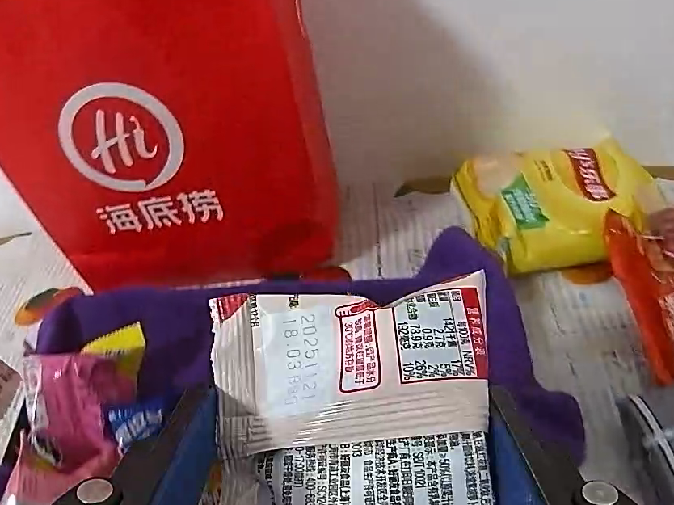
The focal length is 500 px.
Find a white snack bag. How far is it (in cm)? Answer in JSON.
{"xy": [304, 371], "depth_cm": 11.2}
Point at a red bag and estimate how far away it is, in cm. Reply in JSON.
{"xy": [133, 75], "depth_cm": 24.4}
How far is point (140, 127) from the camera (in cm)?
27.1
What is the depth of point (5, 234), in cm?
49.3
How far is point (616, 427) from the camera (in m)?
0.262
